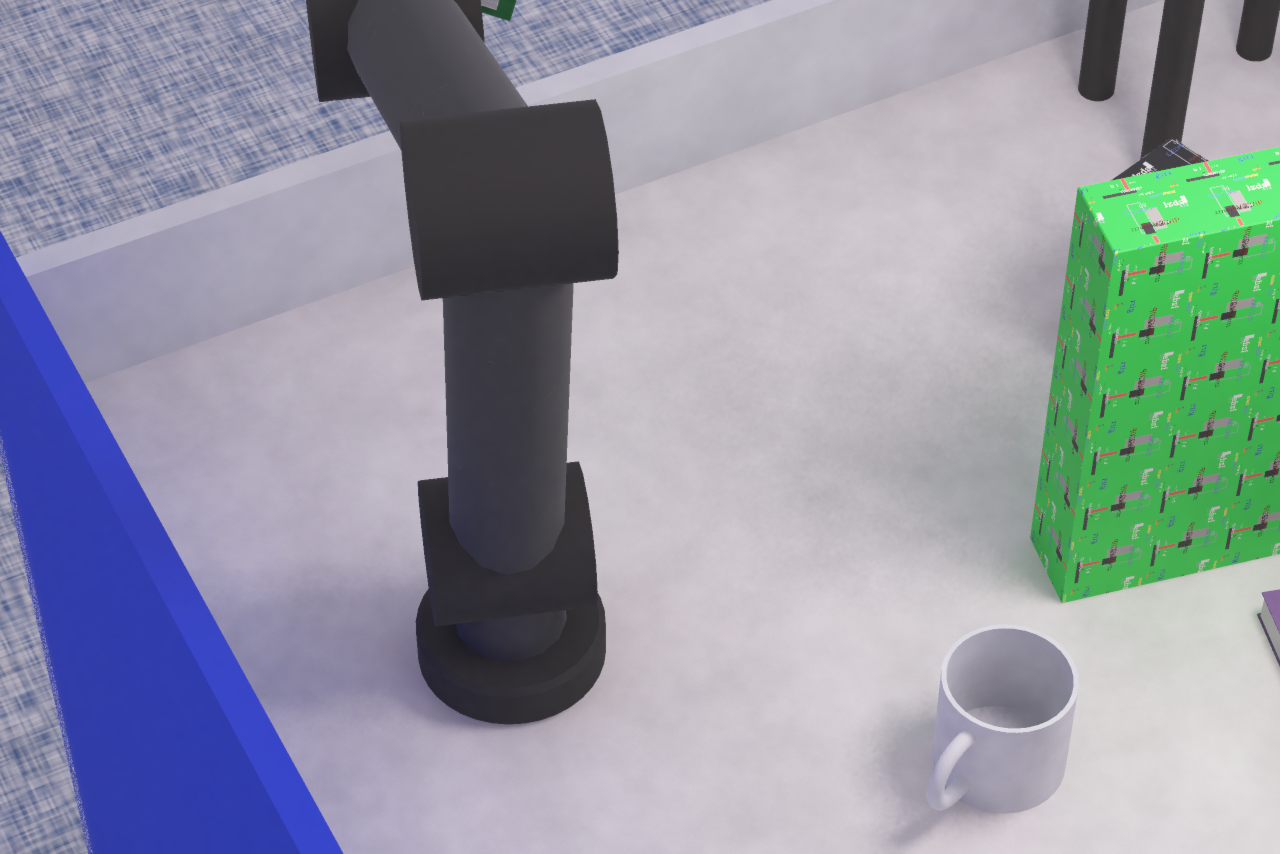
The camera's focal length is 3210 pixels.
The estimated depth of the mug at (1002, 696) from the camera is 1.96 m.
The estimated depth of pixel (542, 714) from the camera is 1.96 m.
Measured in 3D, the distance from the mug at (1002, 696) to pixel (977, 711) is 0.02 m.
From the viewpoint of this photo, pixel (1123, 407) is 1.90 m away.
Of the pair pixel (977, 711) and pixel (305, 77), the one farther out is pixel (305, 77).
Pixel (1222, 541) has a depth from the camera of 2.03 m.
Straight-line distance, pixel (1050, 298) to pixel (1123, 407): 0.32 m.
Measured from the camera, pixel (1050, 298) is 2.21 m away.
